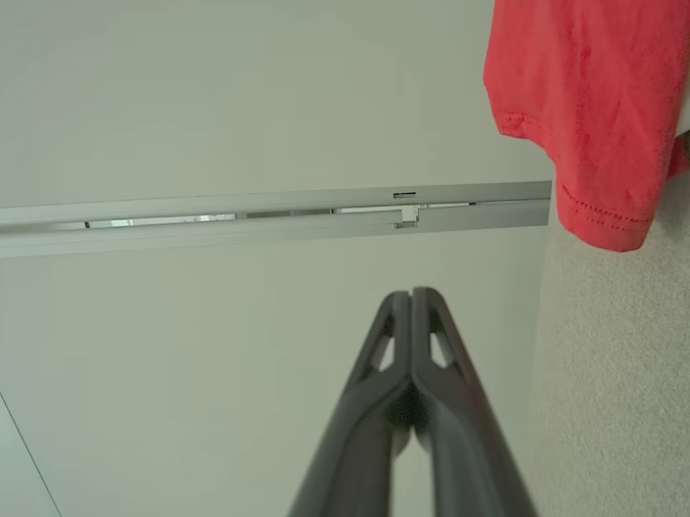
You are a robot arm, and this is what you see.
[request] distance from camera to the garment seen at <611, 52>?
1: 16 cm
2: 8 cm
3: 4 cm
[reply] 1: 16 cm
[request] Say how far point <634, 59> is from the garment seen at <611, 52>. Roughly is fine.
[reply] 1 cm
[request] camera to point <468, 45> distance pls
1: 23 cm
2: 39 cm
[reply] 2: 39 cm
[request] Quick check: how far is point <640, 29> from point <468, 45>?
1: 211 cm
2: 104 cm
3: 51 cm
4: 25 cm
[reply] 4: 25 cm
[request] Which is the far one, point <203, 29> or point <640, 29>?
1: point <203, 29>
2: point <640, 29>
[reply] 1: point <203, 29>
